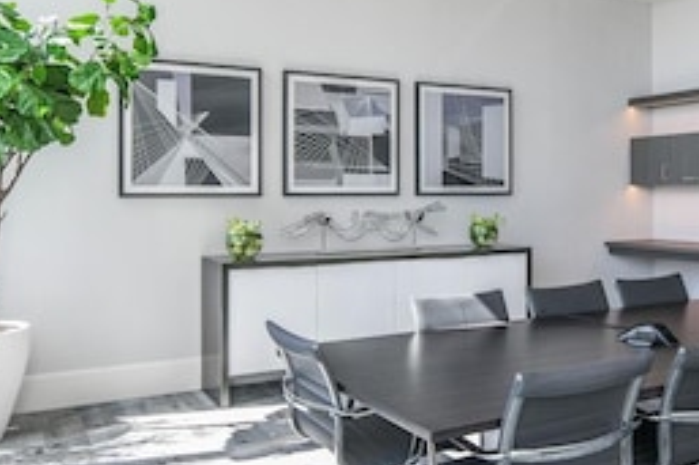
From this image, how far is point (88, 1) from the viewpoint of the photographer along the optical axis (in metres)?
5.32

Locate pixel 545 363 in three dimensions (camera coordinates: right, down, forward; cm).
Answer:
(73, 48, 290)

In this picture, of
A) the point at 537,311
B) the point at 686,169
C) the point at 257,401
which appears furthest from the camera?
the point at 686,169

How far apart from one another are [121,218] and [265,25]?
5.43 feet

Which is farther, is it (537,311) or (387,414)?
(537,311)

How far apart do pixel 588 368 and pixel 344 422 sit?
3.47 ft

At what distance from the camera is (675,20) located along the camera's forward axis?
7.05 metres

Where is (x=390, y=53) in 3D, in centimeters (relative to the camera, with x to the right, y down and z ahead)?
(34, -140, 619)

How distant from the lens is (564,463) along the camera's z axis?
91.3 inches

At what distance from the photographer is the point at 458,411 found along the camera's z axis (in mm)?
2344

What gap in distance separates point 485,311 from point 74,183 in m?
2.90

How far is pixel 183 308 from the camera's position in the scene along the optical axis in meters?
5.67

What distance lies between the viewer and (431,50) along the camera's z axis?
20.8 feet

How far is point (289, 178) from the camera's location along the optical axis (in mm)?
5859

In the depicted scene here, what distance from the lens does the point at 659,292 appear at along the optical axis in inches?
171

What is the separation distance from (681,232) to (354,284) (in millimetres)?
3373

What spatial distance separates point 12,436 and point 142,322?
3.50 feet

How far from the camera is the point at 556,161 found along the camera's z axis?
689 cm

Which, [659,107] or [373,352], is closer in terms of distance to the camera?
[373,352]

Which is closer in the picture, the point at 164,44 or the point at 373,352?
the point at 373,352

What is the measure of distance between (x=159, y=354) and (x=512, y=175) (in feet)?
10.2

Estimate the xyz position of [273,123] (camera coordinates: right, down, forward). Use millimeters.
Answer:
(-508, -785, 5803)

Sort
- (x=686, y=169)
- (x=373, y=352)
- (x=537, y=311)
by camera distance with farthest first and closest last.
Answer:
1. (x=686, y=169)
2. (x=537, y=311)
3. (x=373, y=352)
